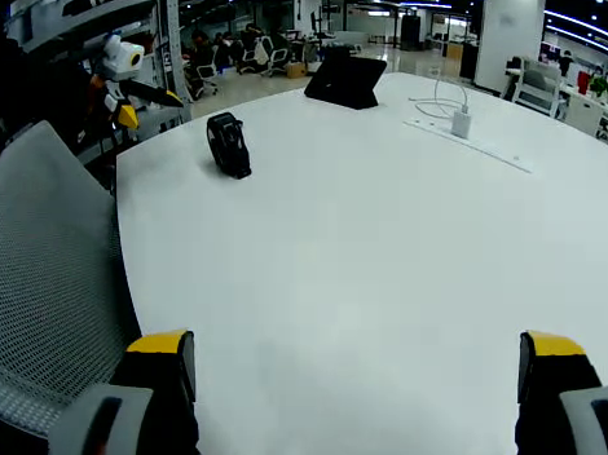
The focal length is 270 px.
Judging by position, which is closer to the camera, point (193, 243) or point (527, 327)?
point (527, 327)

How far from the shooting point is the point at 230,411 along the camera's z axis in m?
0.167

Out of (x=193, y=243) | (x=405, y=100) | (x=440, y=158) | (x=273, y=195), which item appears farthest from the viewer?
(x=405, y=100)

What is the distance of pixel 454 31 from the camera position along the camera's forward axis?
4353 millimetres

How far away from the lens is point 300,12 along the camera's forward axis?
4914mm

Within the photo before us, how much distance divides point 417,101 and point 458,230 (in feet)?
1.857

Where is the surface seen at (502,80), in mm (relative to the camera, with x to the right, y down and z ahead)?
(3824, -2905, 3788)

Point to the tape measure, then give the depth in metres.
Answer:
(228, 142), 0.387 metres

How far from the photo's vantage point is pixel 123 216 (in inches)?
14.59

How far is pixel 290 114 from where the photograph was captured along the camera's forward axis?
0.629m

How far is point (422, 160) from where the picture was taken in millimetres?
410

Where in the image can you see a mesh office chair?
(34,265)

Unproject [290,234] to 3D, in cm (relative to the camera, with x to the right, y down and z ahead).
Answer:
(-1.5, 0.8, 30.7)

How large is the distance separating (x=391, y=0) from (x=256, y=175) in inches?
279.50

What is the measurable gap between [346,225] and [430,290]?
0.121 meters

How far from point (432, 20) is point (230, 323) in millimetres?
7213

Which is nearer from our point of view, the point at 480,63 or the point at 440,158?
the point at 440,158

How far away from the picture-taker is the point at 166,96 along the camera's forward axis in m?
0.450

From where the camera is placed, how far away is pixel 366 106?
0.623m
